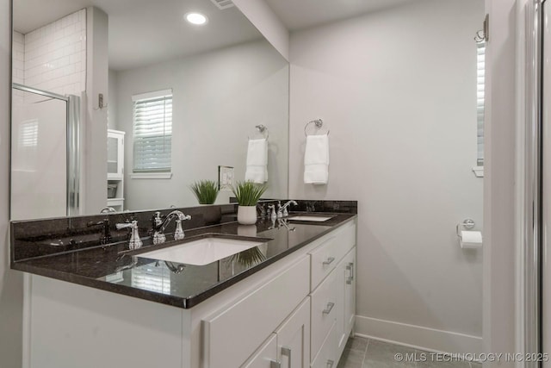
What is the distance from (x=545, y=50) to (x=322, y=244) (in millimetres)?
1055

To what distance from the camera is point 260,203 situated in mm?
2254

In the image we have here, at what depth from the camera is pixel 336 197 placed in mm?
2361

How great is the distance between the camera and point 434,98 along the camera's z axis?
2.05 metres

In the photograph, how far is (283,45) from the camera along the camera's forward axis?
245 cm

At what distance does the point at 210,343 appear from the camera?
2.05ft

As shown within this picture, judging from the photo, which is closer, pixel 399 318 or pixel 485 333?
pixel 485 333

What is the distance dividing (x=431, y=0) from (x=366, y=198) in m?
1.48

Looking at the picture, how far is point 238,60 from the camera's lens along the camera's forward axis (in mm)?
1958

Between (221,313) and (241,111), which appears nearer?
(221,313)

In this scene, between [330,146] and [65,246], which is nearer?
[65,246]

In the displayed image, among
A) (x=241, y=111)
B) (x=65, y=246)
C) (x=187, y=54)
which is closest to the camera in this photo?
(x=65, y=246)

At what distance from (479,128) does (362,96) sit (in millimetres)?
816

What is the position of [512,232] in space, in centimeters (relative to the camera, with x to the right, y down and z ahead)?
(77, 16, 95)

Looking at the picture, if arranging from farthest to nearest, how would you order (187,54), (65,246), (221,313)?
(187,54) → (65,246) → (221,313)

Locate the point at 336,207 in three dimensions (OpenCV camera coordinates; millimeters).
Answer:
(489, 187, 2350)

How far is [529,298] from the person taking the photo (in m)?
0.87

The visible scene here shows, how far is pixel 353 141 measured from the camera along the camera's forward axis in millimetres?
2295

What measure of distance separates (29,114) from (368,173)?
201cm

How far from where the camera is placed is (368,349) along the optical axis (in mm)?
2041

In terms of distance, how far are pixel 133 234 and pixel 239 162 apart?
42.8 inches

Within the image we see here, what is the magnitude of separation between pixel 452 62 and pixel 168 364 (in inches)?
92.0

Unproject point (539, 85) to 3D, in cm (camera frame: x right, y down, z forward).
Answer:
(76, -28, 84)
